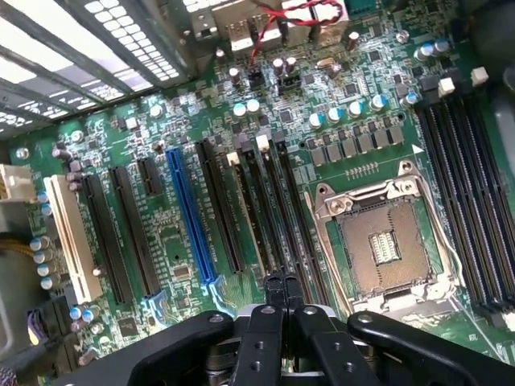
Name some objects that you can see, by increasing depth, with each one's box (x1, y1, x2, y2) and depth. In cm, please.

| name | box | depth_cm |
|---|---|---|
| red wire | [250, 0, 344, 66] | 19.0 |
| green motherboard | [10, 0, 515, 364] | 20.1 |

